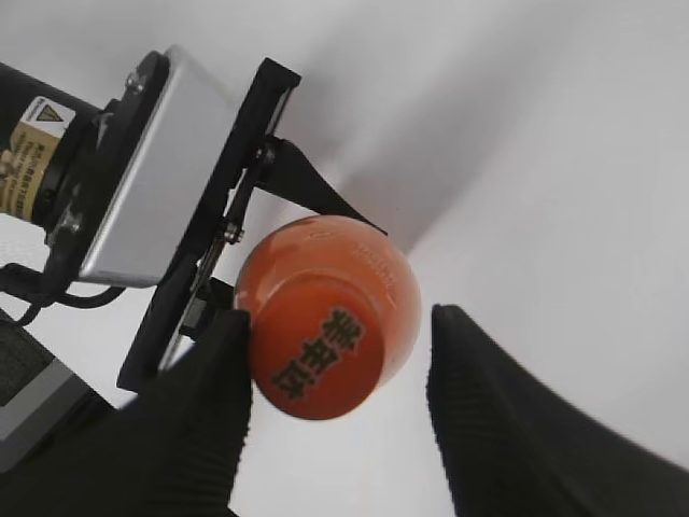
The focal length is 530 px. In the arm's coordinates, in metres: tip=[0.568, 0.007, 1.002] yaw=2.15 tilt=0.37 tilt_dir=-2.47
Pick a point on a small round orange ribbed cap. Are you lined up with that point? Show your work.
Small round orange ribbed cap: at (325, 317)
Going straight down, the gripper lands at: (341, 349)
Error right in the picture ~ -0.003 m
Error up in the picture ~ 0.010 m
Picture right, in the arm's axes = (cos(yaw), sin(yaw)) = (cos(2.15), sin(2.15)) = (-0.547, 0.837)
Picture up, in the arm's axes = (-sin(yaw), cos(yaw)) = (-0.837, -0.547)
Move = error right * picture right + error up * picture up = -0.003 * (-0.547, 0.837) + 0.010 * (-0.837, -0.547) = (-0.007, -0.008) m
Goal = tip + move = (0.568, 0.007) + (-0.007, -0.008) = (0.561, -0.001) m
Length of the move = sqrt((-0.007)**2 + (-0.008)**2) = 0.011 m
Lined up (within 0.02 m)? 0.011 < 0.02, so yes
